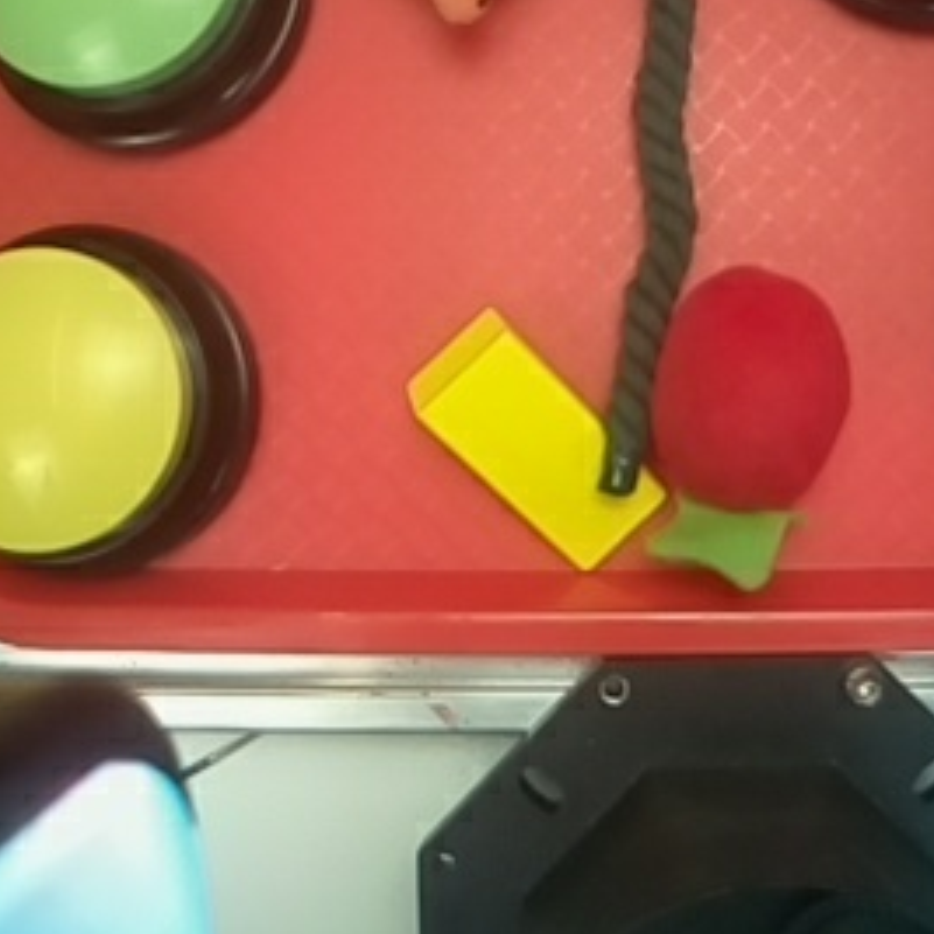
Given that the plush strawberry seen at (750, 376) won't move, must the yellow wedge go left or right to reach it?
right
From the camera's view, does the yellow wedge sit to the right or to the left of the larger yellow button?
right
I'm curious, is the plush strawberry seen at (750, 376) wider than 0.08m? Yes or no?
No
